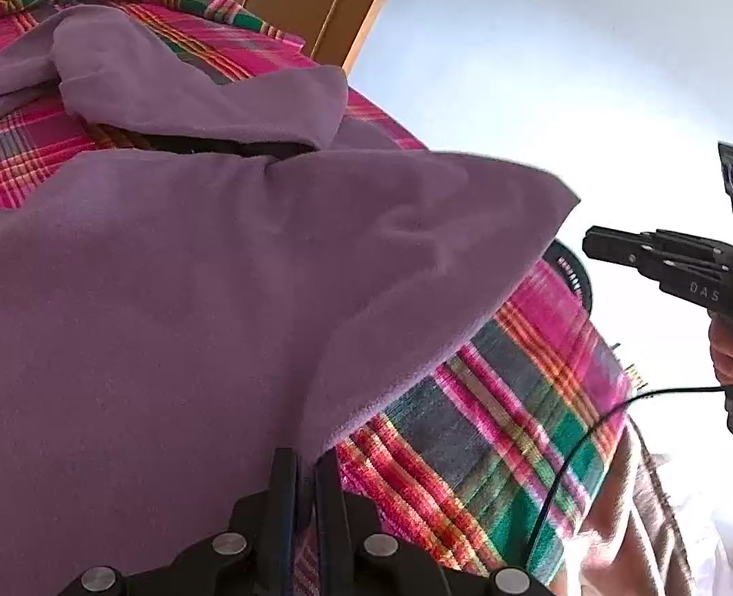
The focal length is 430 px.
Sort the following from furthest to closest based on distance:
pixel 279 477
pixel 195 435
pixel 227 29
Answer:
pixel 227 29 → pixel 195 435 → pixel 279 477

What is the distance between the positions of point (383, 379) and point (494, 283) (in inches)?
2.99

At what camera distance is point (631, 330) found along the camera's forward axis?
4.323ft

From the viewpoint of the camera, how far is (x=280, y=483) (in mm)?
96

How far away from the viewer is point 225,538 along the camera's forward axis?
0.239ft

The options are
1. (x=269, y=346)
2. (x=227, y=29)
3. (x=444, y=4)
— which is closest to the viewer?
(x=269, y=346)

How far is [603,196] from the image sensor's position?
1162 millimetres

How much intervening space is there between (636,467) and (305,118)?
68.0cm

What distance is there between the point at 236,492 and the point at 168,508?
23mm

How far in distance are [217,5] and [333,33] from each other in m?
0.836

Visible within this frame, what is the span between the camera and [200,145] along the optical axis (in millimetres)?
214

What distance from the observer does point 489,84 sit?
1198mm

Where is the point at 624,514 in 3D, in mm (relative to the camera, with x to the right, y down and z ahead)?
(413, 311, 501)

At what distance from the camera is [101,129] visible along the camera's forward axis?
214 millimetres

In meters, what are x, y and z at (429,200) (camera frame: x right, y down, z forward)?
(0.033, -0.050, 0.213)

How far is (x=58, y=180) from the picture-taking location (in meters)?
0.149

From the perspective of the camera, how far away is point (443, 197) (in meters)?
0.217

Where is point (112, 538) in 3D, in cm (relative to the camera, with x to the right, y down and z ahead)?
(-7.3, 6.9, 9.3)

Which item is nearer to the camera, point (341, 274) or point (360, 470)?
point (360, 470)

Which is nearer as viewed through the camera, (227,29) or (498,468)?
(498,468)

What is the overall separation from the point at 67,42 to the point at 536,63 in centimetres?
126.8

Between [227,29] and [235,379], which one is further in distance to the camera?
[227,29]

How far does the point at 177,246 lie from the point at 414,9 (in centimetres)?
140.6
